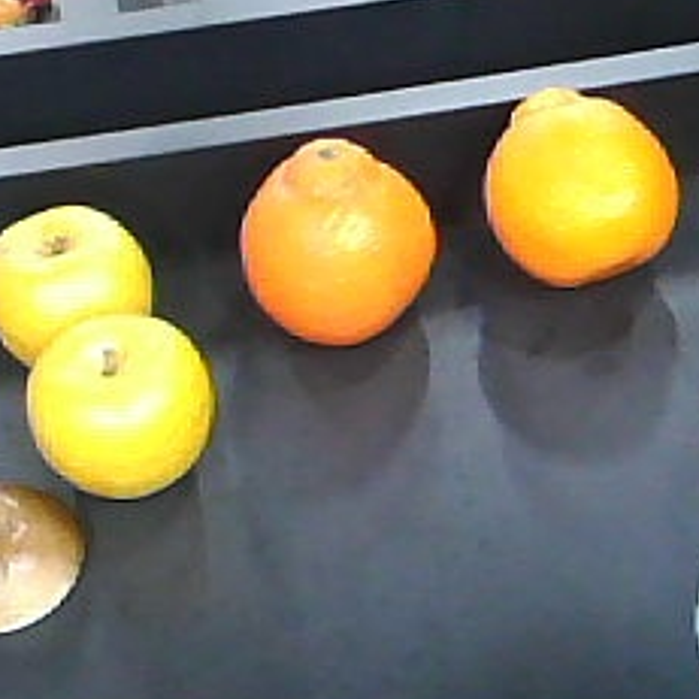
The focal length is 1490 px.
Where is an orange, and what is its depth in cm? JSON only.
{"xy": [579, 186], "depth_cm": 68.9}
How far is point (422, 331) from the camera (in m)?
0.737
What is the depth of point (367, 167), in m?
0.691
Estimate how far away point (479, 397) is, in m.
0.705
